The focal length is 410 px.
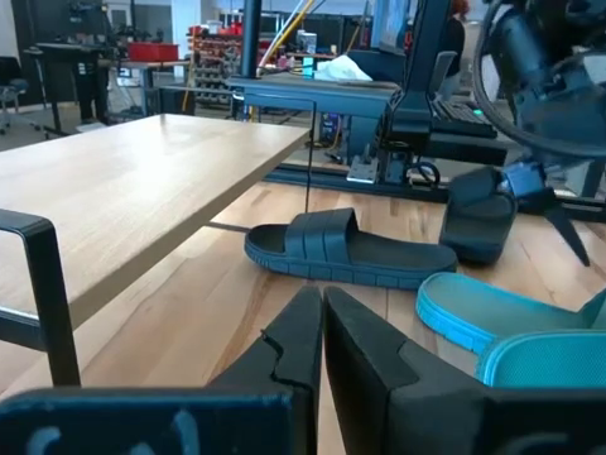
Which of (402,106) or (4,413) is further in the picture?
(402,106)

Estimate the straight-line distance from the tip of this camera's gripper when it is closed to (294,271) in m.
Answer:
0.29

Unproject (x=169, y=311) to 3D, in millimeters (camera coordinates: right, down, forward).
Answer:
(-113, 71, 341)

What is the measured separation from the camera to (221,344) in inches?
12.25

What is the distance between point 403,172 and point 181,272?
1.447ft

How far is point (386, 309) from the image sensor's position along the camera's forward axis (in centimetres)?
36.4

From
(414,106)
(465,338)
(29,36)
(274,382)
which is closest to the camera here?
(274,382)

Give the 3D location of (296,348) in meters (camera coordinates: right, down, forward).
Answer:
(-0.001, 0.020, 0.069)

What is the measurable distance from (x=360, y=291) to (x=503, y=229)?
223 millimetres

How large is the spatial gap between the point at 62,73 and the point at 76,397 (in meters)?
4.22

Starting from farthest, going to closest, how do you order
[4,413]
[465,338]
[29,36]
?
[29,36] > [465,338] > [4,413]

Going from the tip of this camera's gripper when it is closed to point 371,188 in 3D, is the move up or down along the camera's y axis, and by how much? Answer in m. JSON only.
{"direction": "up", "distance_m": 0.084}

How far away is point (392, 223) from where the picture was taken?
0.58 m

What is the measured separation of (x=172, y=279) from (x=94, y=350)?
0.10 metres

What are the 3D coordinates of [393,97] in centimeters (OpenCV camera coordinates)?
(14.3, -20.6, 66.0)

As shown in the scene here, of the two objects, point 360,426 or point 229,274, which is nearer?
point 360,426

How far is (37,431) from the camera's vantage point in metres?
0.03

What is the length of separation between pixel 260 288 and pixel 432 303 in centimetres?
15.0

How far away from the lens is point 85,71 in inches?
129.06

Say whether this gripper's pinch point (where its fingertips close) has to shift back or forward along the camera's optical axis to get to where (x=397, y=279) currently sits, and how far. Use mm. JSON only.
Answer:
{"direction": "forward", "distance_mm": 286}

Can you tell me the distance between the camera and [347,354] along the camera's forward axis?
79mm

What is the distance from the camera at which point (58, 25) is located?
3446 mm

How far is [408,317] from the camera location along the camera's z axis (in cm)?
35.5

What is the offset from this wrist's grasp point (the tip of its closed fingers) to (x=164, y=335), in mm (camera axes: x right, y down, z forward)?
(-114, 65, 206)

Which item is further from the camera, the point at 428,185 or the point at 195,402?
the point at 428,185

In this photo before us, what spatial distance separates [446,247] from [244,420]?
17.56 inches

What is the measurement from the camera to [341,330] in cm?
8.2
